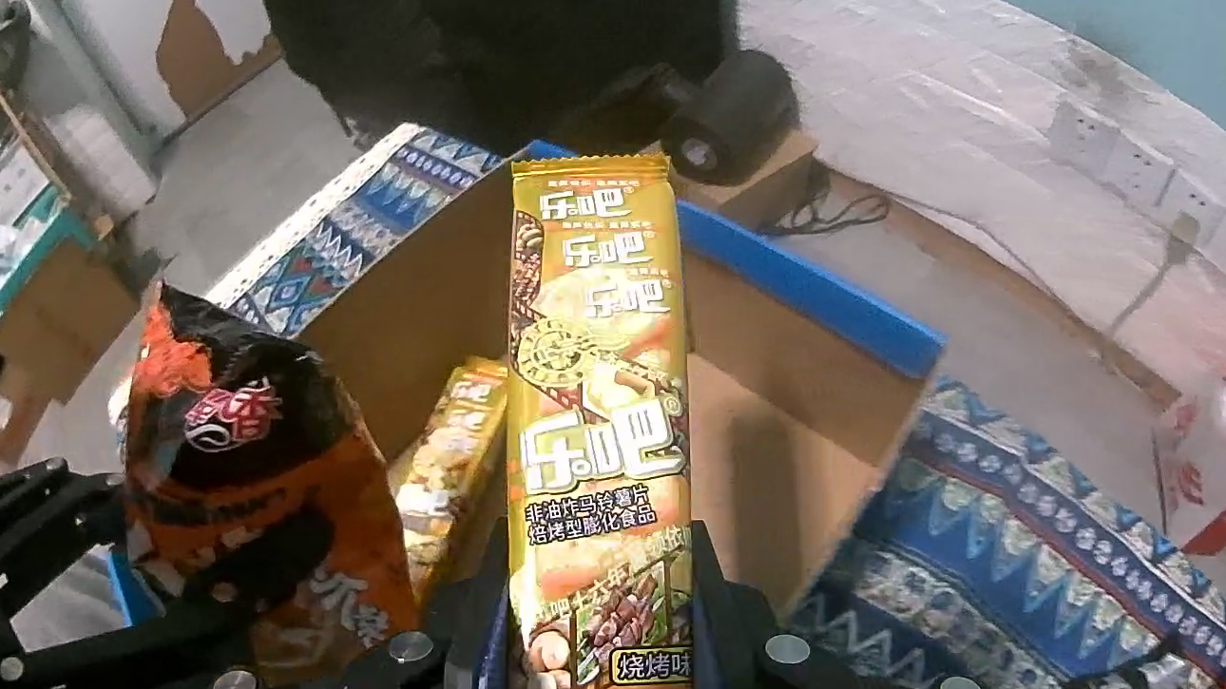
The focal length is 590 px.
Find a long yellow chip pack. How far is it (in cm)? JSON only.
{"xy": [597, 396], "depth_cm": 11.0}
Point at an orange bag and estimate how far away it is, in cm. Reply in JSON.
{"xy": [245, 463], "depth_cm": 11.6}
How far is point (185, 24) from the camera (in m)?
1.49
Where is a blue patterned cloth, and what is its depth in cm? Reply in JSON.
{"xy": [1053, 586], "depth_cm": 21.3}
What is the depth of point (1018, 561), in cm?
22.2
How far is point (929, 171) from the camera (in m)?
0.71
